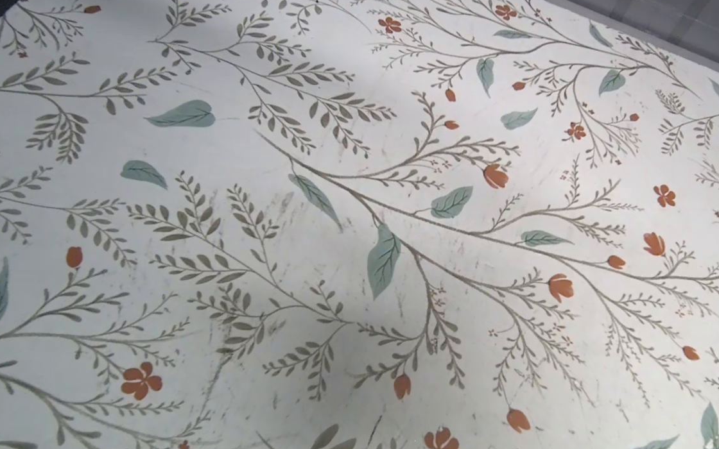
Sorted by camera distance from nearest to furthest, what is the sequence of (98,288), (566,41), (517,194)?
1. (98,288)
2. (517,194)
3. (566,41)

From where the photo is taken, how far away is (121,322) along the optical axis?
206mm

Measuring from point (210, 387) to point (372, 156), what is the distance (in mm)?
140

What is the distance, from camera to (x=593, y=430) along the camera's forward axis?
182mm

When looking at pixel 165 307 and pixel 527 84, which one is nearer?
pixel 165 307

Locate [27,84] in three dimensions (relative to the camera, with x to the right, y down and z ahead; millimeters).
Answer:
(-162, -63, 269)

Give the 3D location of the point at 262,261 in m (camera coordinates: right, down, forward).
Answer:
(-0.044, 0.018, 0.223)

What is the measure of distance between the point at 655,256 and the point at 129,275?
27.8cm

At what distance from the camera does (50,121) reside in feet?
0.845

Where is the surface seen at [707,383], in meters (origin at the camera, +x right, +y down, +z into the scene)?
(0.186, 0.079, 0.193)

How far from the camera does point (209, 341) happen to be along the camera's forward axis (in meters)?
0.202

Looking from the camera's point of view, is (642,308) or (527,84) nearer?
(642,308)

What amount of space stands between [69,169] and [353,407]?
0.569ft

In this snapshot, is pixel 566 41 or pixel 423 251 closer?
pixel 423 251

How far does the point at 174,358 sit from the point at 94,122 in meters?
0.128

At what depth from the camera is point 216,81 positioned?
27.8 cm

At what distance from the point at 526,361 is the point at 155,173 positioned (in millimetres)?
205

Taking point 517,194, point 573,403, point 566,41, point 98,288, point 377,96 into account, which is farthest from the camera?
point 566,41

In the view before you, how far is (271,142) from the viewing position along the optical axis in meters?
0.259

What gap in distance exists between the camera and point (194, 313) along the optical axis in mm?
208

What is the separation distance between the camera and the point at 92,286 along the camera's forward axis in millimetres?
214

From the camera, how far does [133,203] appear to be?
236 millimetres

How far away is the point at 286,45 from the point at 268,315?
166 millimetres
